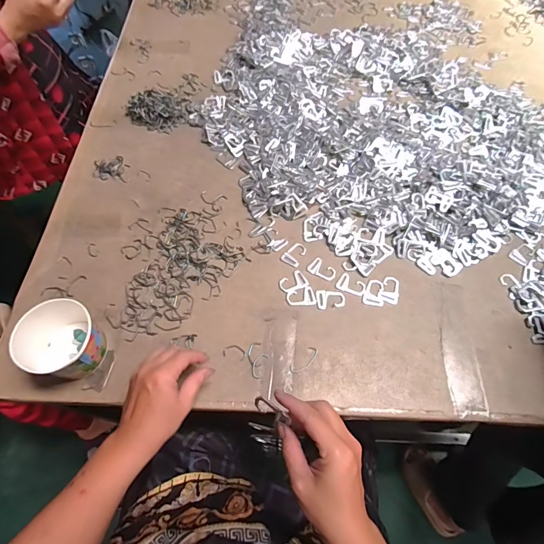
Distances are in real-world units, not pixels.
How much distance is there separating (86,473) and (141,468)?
51mm

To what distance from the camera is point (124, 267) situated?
571mm

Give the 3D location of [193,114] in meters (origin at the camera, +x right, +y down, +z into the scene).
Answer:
(-0.155, -0.311, 0.722)

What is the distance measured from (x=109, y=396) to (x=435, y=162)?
25.06 inches

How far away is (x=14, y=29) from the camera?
25.64 inches

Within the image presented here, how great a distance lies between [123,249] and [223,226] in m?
0.163

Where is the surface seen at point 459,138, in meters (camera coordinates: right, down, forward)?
(0.356, -0.253, 0.694)

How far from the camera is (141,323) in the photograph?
52.9 centimetres

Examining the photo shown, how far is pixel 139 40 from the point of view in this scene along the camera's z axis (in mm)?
845

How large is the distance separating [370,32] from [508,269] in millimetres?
631

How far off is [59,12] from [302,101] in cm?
47.0

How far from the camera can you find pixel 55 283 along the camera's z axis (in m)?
0.554

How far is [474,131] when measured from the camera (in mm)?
700

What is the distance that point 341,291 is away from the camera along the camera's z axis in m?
0.551

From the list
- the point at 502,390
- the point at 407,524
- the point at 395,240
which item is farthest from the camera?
the point at 407,524

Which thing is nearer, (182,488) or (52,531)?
(52,531)

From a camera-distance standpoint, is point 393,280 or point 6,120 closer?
point 393,280

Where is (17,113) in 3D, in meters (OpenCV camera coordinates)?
(-0.558, -0.346, 0.800)

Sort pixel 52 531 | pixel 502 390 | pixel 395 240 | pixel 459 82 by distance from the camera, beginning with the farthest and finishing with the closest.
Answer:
pixel 459 82 → pixel 395 240 → pixel 502 390 → pixel 52 531

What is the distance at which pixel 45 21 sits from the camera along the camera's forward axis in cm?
66.9

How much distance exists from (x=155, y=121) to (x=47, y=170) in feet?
1.298

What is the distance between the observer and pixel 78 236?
1.967ft

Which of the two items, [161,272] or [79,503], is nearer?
[79,503]
